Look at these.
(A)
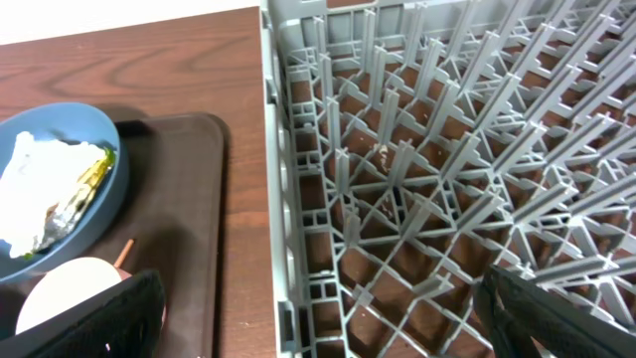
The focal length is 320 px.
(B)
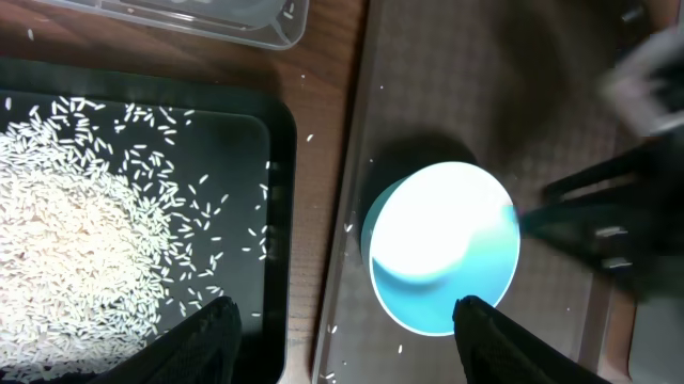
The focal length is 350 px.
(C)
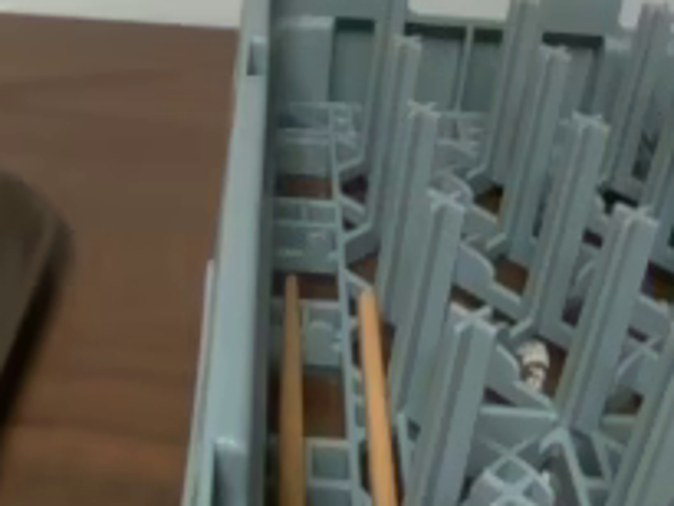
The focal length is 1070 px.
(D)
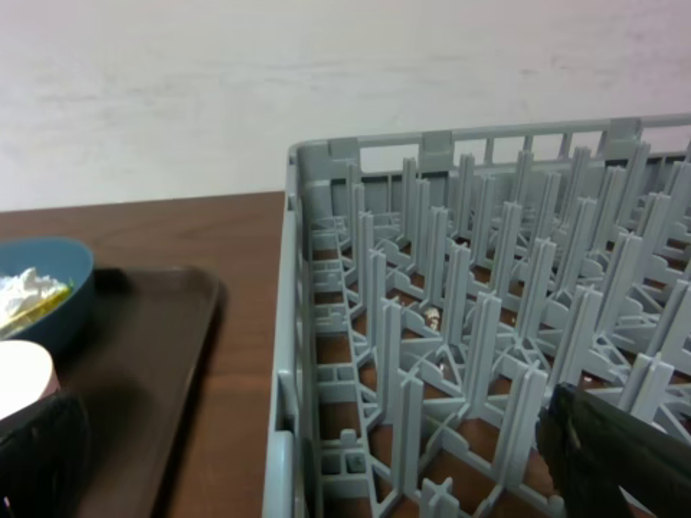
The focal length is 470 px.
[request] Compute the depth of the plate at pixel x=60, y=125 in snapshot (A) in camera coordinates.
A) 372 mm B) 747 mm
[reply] A
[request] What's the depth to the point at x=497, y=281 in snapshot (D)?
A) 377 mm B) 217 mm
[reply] A
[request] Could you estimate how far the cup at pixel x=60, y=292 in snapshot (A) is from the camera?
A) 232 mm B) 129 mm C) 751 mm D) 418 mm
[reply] A
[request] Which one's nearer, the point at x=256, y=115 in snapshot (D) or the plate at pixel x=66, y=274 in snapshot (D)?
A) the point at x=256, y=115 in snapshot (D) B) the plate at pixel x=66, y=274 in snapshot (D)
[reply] B
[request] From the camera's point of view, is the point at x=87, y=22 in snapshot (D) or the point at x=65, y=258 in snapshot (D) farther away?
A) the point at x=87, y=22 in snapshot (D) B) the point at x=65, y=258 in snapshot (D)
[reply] A
